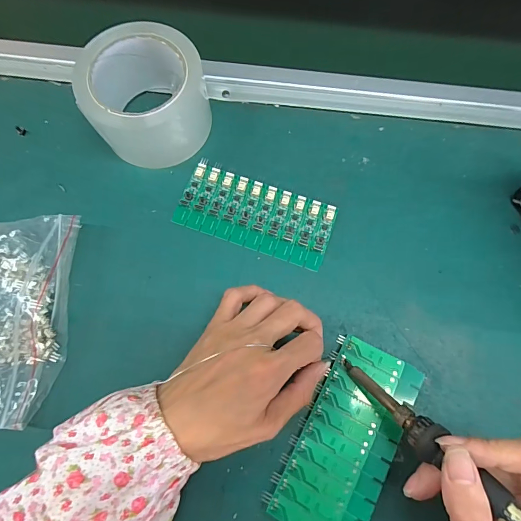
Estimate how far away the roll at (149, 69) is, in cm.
30.2
